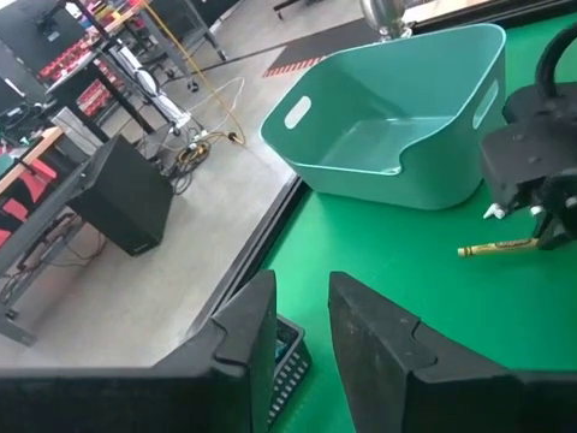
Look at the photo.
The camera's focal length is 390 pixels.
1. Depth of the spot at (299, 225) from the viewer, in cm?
55.0
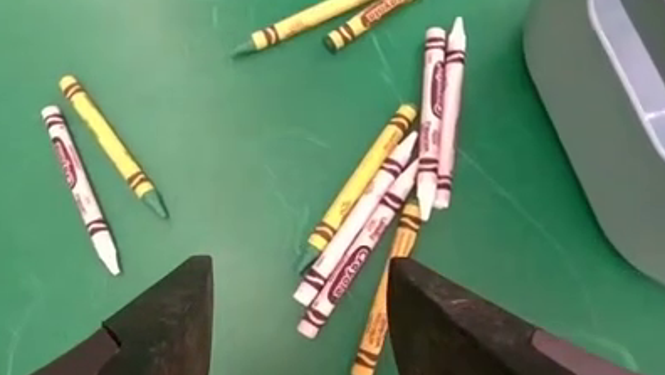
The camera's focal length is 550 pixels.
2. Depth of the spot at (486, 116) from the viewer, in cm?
26.1
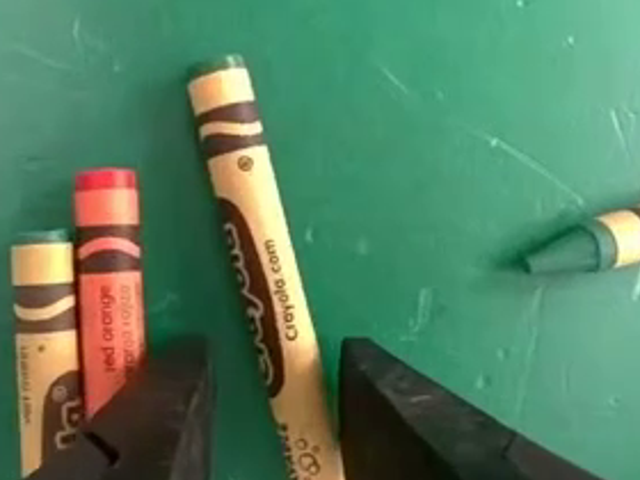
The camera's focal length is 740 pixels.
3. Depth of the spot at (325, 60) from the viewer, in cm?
10.8
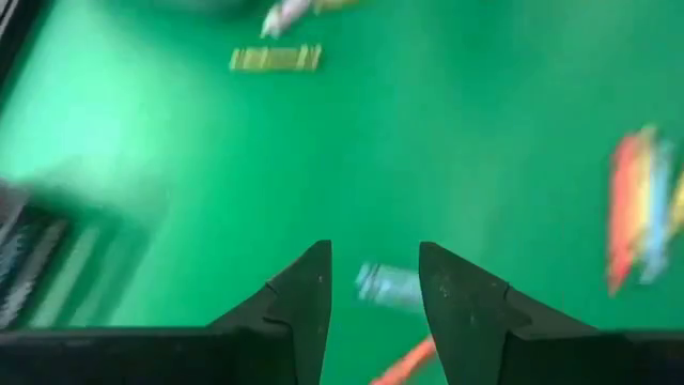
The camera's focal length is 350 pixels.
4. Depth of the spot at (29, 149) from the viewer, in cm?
31.7
